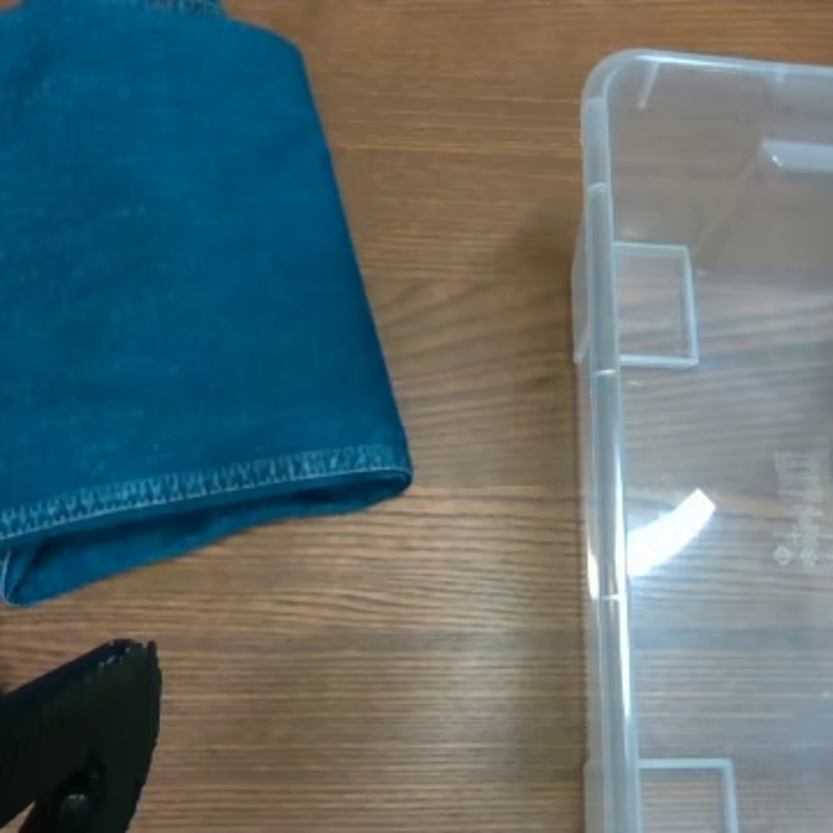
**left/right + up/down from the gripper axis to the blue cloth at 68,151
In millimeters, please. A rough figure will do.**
left by 219 millimeters and up by 29 millimeters

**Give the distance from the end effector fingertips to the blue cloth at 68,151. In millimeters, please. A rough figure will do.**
383 millimeters

